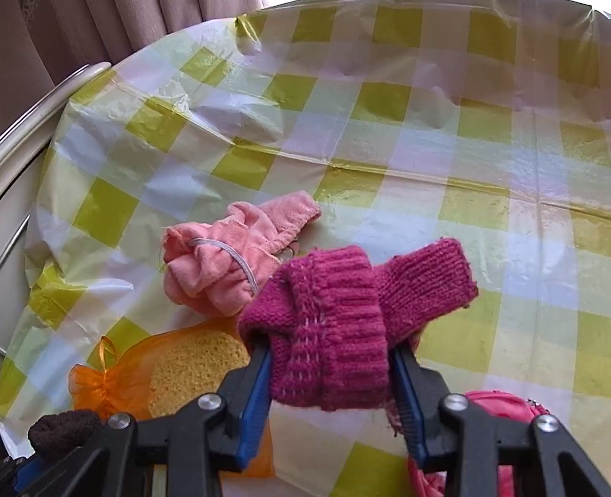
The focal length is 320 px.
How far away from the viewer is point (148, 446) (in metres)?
0.06

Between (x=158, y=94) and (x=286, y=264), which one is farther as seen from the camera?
(x=158, y=94)

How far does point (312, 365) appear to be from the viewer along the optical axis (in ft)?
0.30

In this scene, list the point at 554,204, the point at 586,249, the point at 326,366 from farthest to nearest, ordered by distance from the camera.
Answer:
1. the point at 554,204
2. the point at 586,249
3. the point at 326,366

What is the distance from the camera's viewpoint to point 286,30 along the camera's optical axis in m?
0.36

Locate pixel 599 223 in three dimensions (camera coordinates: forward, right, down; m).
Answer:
(0.170, 0.234, -0.024)

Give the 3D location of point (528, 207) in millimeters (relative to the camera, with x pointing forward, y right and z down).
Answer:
(204, 176, -35)

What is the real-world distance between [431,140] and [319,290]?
243mm

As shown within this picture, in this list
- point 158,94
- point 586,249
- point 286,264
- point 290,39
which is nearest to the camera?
point 286,264

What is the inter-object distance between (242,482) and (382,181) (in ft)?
0.83

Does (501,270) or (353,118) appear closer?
(501,270)

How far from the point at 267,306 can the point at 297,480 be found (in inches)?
4.10

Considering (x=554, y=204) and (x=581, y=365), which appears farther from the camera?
(x=554, y=204)

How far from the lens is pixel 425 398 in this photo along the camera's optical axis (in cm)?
7.5

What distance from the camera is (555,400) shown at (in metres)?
0.11

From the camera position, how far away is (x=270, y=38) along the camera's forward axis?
370 mm

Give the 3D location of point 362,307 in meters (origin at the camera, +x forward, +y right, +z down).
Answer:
(0.096, 0.018, 0.018)

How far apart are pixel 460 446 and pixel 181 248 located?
0.18 meters

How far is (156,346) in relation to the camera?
184 millimetres

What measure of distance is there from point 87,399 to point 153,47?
374 mm

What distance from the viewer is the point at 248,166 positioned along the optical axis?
1.037ft

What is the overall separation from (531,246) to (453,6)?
0.937 feet

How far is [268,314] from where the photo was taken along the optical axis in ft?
0.35
